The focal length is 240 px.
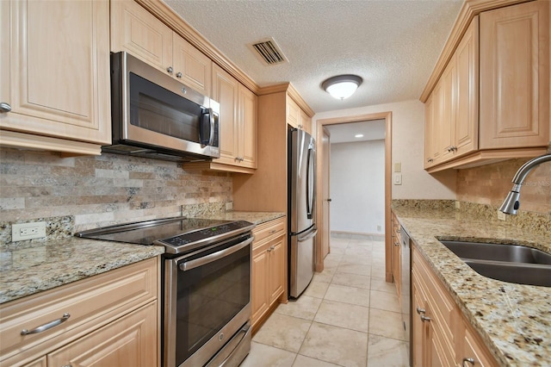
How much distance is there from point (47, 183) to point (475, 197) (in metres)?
3.10

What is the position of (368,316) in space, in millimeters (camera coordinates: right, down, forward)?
(818, 1176, 2115)

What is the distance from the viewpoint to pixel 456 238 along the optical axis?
1333 mm

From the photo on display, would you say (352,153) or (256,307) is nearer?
(256,307)

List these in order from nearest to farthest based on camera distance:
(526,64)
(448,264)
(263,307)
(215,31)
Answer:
1. (448,264)
2. (526,64)
3. (215,31)
4. (263,307)

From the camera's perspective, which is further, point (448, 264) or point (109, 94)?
point (109, 94)

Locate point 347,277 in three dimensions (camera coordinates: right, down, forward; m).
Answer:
(0.91, 1.19, 3.01)

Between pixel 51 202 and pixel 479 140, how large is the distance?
2286 mm

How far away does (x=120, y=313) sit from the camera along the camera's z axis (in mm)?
874

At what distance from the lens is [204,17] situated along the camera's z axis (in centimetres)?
149

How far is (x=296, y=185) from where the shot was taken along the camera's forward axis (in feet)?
8.02

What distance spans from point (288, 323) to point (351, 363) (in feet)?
2.00

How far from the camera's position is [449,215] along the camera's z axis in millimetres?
2248

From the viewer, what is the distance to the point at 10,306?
62 cm

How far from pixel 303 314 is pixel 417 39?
238 centimetres

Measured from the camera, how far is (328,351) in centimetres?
168

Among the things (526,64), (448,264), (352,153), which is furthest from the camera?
(352,153)

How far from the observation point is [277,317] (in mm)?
2137

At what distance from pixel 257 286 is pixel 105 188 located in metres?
1.25

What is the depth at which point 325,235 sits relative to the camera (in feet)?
12.5

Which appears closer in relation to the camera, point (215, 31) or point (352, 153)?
point (215, 31)

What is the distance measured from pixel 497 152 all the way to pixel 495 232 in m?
0.48

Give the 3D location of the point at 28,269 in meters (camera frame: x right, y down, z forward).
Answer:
(-0.77, 0.27, 0.75)
